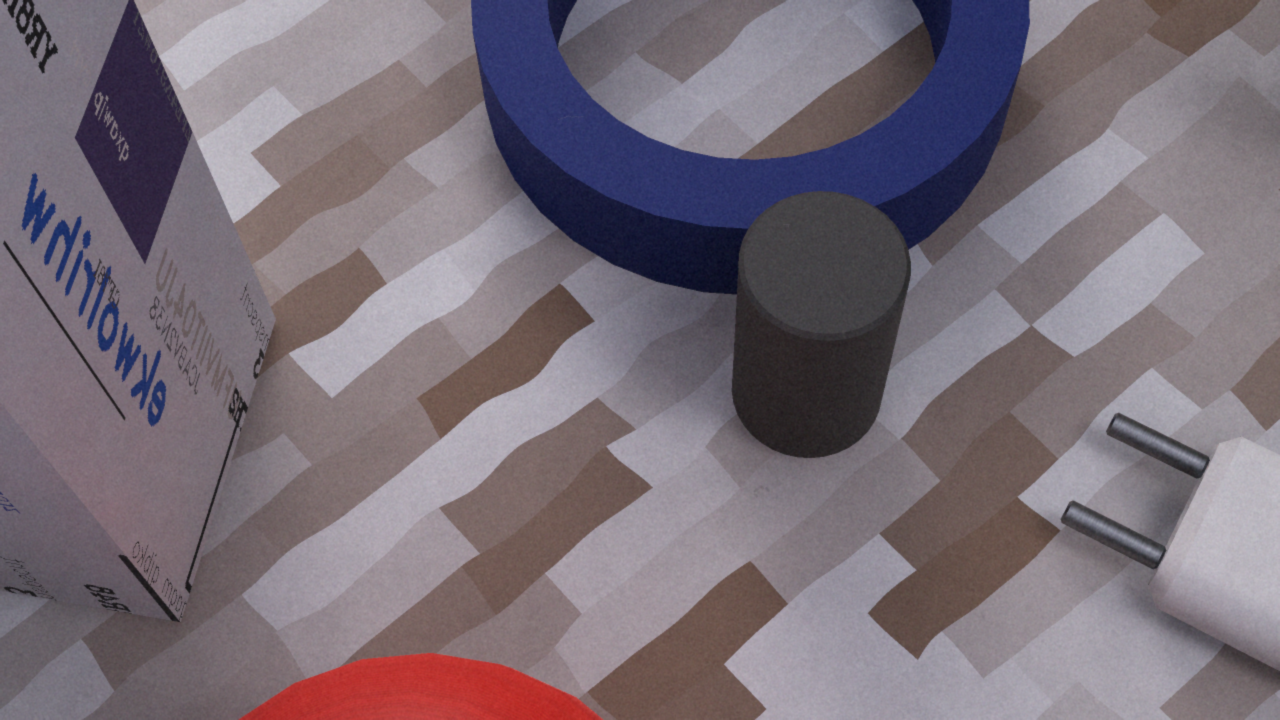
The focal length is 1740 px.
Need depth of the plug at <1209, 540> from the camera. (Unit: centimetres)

28.6 centimeters

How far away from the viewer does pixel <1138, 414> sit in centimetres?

31.3 centimeters

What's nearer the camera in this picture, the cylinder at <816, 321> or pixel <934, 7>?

The cylinder at <816, 321>

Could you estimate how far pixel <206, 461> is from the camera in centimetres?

29.9 centimeters

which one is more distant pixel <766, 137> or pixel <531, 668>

Pixel <766, 137>

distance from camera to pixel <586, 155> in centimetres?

31.2 centimeters

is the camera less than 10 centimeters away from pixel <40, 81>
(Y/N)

N

